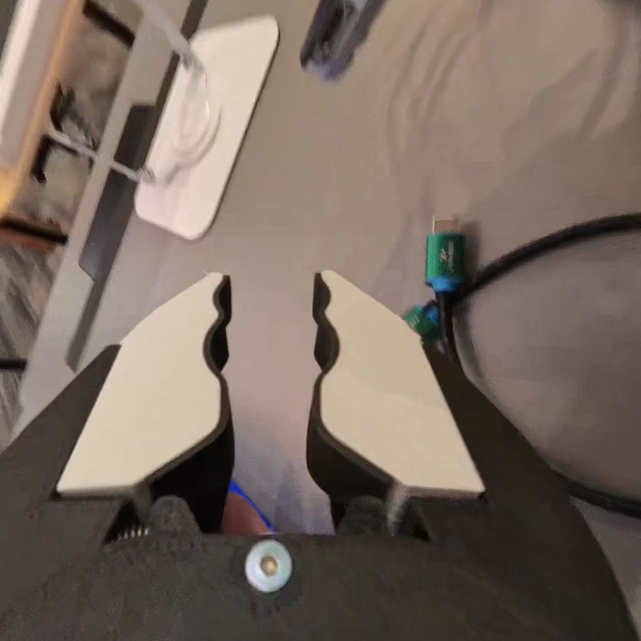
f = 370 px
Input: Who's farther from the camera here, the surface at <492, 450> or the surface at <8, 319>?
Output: The surface at <8, 319>, I'd say.
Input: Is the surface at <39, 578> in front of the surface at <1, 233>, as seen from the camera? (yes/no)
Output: yes
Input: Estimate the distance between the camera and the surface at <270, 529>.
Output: Estimated at 267 mm.
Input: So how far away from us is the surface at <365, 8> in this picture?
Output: 109 mm.
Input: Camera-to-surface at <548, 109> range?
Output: About 214 mm from the camera.
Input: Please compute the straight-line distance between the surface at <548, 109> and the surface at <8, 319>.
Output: 3648 mm
